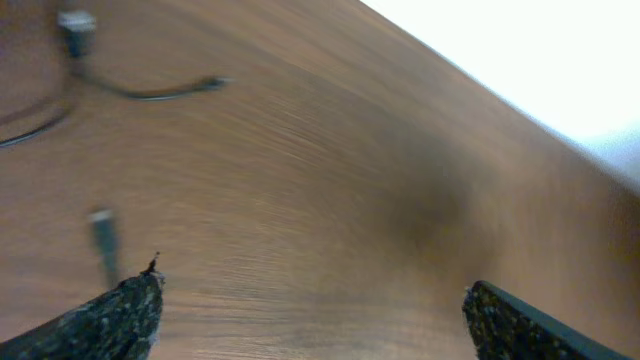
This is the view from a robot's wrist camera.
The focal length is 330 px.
What depth would a depth sensor at the camera report for the spot at pixel <493, 21> (cm)?
Answer:
Approx. 44.1 cm
Estimate the extra distance from the camera to the spot at pixel <244, 339> compared with the spot at pixel <91, 249>. I need it in cm.
Answer:
Approx. 3.7 cm
how far away is the spot at pixel <102, 284> from the camera in this shot
I need it in cm.
Answer:
Approx. 22.1 cm
What's the depth to the spot at pixel <213, 252> (cm)?
Answer:
Approx. 26.4 cm
Is the spot at pixel <75, 52> nearer than 12 cm to the camera or not? Yes or no?
Answer:
No
How far off is the spot at pixel <91, 249> from the spot at pixel <170, 306> (cm)?
Answer:
Approx. 6.8 cm
What's the length of the vector from the spot at pixel <102, 284> to the spot at pixel <75, 52> (cm)?
Answer:
Approx. 17.6 cm
